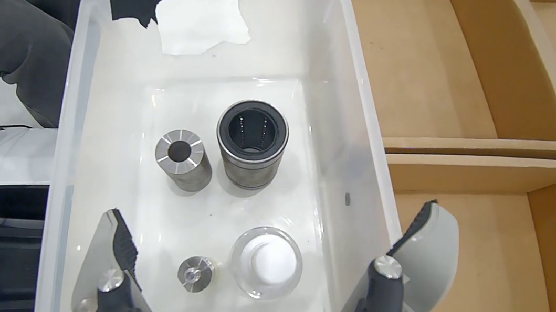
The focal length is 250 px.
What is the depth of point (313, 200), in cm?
24.2
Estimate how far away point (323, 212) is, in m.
0.24
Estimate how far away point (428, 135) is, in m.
0.26
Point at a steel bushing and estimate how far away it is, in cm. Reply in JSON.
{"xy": [181, 157], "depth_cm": 20.2}
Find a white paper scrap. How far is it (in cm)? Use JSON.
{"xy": [201, 27], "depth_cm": 21.0}
